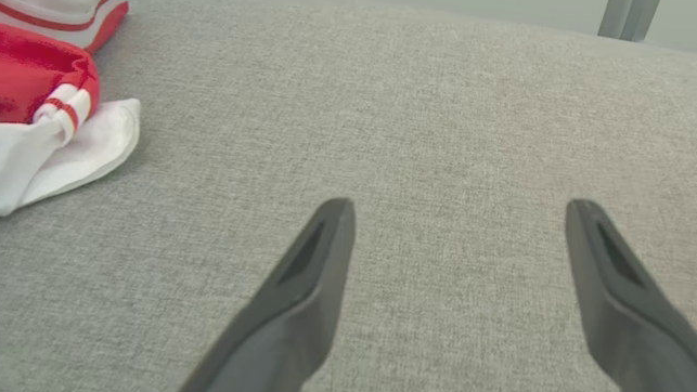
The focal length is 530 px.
Q1. What's the z-distance of the point at <153, 62> from the camera? Use cm. Digits only.
A1. 28.7

Q2. Depth reading at the point at <263, 40>? Use cm. Digits only.
A2. 30.7

Q3. The point at <555, 234> is how far from the camera? Use cm. Digits only.
A3. 19.9

